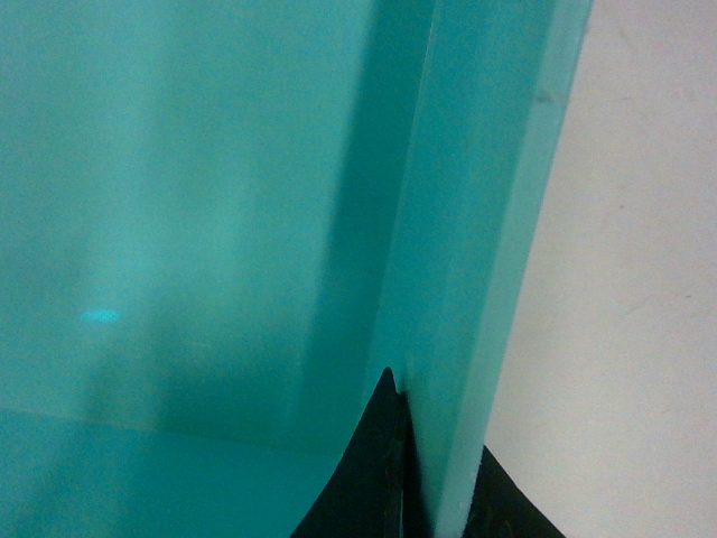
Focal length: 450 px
<question>How far is the spot at pixel [216, 397] from where the picture was taken, in inches? Round it.</question>
<answer>about 6 inches</answer>
<question>Say which is more distant from the camera: the spot at pixel [446, 427] or the spot at pixel [84, 38].</question>
<answer>the spot at pixel [84, 38]</answer>
<question>Please give distance of the spot at pixel [323, 123] from the spot at pixel [66, 39]. Give it in inches. Round it.</question>
<answer>about 3 inches</answer>
